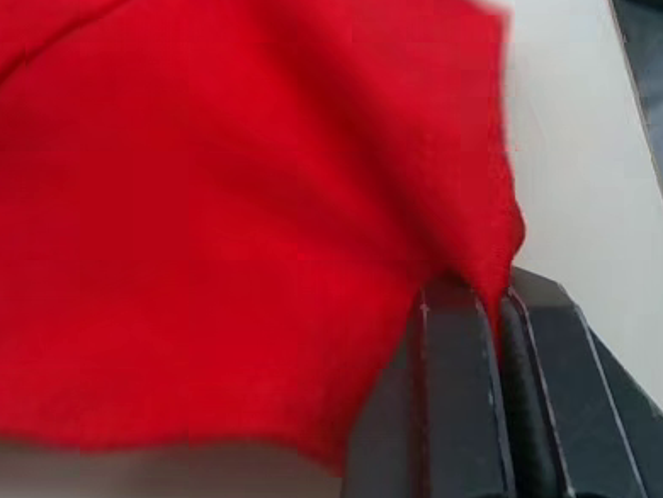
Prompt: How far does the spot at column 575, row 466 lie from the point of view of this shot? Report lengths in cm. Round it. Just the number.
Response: 6

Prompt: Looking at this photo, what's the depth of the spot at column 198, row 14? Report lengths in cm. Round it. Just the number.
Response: 14

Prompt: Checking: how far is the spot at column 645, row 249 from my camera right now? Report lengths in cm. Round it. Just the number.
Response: 13

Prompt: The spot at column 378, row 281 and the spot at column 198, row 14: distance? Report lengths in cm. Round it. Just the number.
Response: 8

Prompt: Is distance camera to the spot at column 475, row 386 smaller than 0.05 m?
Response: no

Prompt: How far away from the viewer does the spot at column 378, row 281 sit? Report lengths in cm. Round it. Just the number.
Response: 10

